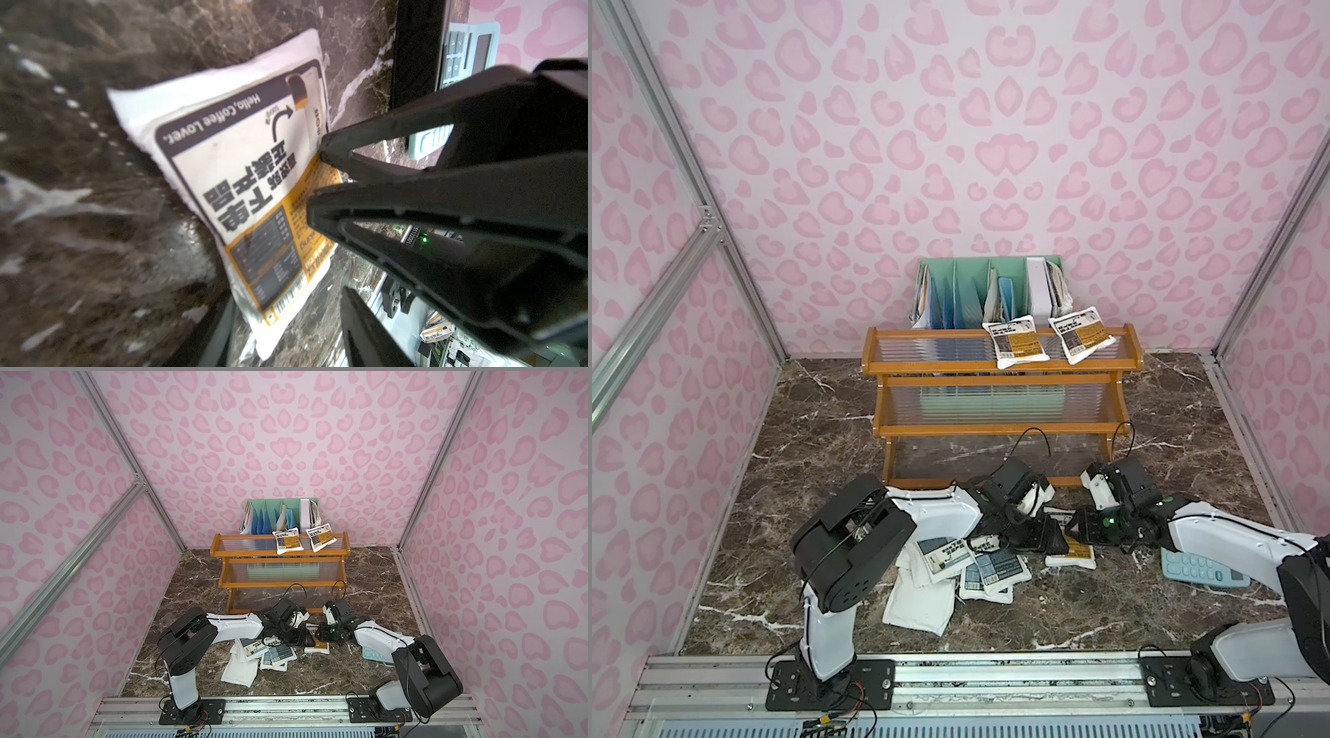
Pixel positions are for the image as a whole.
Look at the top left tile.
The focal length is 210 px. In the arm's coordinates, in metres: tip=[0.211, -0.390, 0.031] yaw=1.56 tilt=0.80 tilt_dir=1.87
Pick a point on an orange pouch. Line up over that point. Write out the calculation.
Orange pouch: pixel (242, 178)
Where the gripper would land: (269, 284)
Error right in the image ≈ -0.012 m
Error up in the image ≈ 0.054 m
Image right, in the arm's axes = (cos(yaw), sin(yaw)) = (cos(1.56), sin(1.56)) = (0.011, 1.000)
Image up, in the arm's axes = (-sin(yaw), cos(yaw)) = (-1.000, 0.011)
Move = error right × image right + error up × image up = -0.012 × (0.011, 1.000) + 0.054 × (-1.000, 0.011) = (-0.054, -0.011) m
Goal = tip + move = (0.211, -0.390) + (-0.054, -0.011) = (0.157, -0.401) m
Distance to move = √((-0.054)² + (-0.011)²) = 0.055 m
Lined up before the move (within 0.02 m)? 0.055 ≥ 0.02, so no
